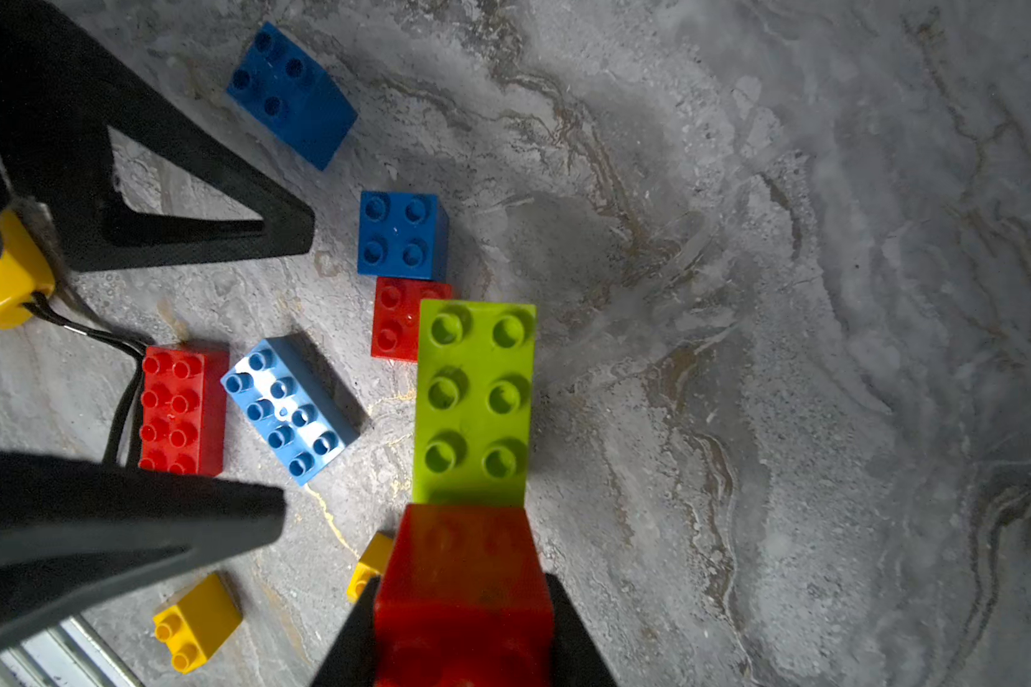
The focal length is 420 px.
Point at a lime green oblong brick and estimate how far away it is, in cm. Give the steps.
Position in the image: (474, 338)
Edge pixels: (416, 400), (530, 406)
Size in pixels = √((530 - 416)² + (406 - 400)²) = 114 px
Physical size ≈ 3.1 cm
Depth = focal length × physical size / size in pixels = 420 × 3.1 / 114 = 11.4 cm
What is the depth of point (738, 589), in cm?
20.6
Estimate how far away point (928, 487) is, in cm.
19.2
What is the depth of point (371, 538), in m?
0.224
